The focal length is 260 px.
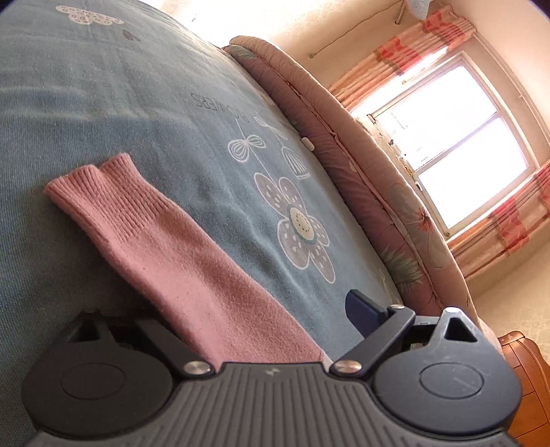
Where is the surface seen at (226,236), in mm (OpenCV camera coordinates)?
(-36, 3, 201)

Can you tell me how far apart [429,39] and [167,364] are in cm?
275.0

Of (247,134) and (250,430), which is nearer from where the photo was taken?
(250,430)

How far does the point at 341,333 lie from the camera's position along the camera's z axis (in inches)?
10.48

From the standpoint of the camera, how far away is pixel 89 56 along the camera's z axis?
0.532 feet

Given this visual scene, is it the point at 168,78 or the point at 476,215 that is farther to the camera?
the point at 476,215

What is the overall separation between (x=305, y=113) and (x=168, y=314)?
2.653ft

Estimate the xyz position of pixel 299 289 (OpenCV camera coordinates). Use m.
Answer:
(0.027, 0.055, 0.247)

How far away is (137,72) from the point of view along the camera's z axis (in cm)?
22.0

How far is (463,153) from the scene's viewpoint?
1821 mm

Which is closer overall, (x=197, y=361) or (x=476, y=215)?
(x=197, y=361)

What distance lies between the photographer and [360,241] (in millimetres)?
607

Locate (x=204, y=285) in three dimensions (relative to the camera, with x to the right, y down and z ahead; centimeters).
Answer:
(-4.1, 3.2, 15.0)

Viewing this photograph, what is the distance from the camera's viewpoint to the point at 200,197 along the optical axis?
201mm

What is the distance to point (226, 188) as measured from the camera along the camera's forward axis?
0.240 meters

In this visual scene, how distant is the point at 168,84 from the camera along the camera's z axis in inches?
10.29

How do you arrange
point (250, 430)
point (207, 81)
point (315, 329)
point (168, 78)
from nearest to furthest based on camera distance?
point (250, 430), point (315, 329), point (168, 78), point (207, 81)

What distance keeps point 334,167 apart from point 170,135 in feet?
2.009

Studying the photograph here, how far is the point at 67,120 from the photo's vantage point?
0.120 meters

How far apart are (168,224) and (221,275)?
4.8 cm

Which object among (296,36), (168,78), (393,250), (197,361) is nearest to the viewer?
(197,361)

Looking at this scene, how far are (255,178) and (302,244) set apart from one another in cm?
10.1

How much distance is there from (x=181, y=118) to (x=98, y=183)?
0.163 m
